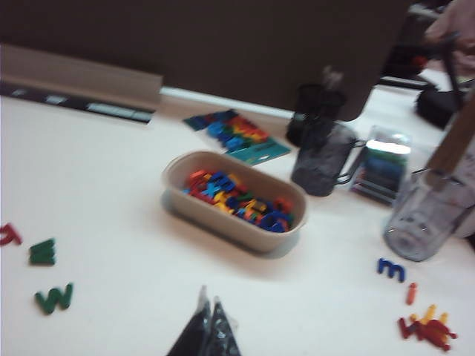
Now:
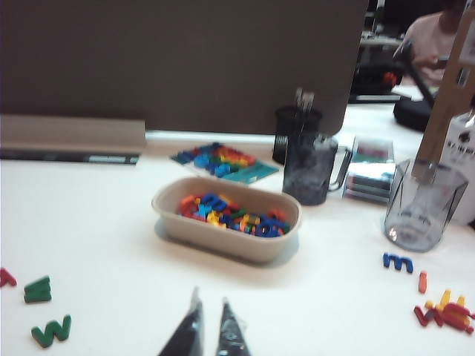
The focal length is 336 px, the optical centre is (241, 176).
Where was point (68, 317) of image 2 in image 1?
[70, 285]
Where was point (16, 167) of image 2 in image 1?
[26, 110]
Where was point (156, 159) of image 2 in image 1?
[169, 120]
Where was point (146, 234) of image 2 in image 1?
[152, 206]
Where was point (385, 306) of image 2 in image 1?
[372, 313]
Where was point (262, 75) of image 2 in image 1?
[290, 46]
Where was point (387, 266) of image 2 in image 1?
[380, 272]
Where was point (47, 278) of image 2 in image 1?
[52, 241]
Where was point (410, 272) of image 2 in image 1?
[401, 281]
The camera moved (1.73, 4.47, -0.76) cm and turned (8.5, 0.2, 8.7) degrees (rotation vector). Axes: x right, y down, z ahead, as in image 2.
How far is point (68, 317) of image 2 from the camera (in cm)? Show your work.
Same point in image 1: (70, 285)
Lens distortion: small
Corrected for the turn = (70, 285) rotated by (-8.5, -0.2, -8.7) degrees = (80, 371)
Disparity in y = 371 - 317 = 54 px
Pixels from centre = 371 - 176 = 195 px
Depth = (focal length * move down - pixels from centre * move ahead) / disparity = (336 * 4.47 - 195 * (-0.76)) / 54 = (1501.92 - (-148.2)) / 54 = 1650.12 / 54 = 30.6 cm
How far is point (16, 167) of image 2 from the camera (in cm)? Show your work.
Same point in image 1: (26, 110)
Lens distortion: small
Corrected for the turn = (26, 110) rotated by (-8.5, -0.2, -8.7) degrees = (23, 193)
Disparity in y = 193 - 167 = 26 px
Pixels from centre = 193 - 176 = 17 px
Depth = (focal length * move down - pixels from centre * move ahead) / disparity = (336 * 4.47 - 17 * (-0.76)) / 26 = (1501.92 - (-12.92)) / 26 = 1514.84 / 26 = 58.3 cm
